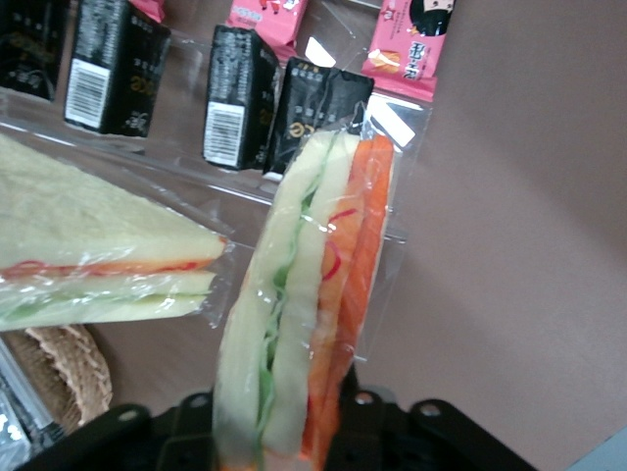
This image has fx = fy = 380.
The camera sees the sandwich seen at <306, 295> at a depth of 12.5 cm.
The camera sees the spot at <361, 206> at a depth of 14.9 cm.
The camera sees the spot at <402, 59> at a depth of 26.6 cm.
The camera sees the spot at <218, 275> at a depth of 21.3 cm.
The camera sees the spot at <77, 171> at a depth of 19.4 cm.
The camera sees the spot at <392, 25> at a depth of 26.2 cm.
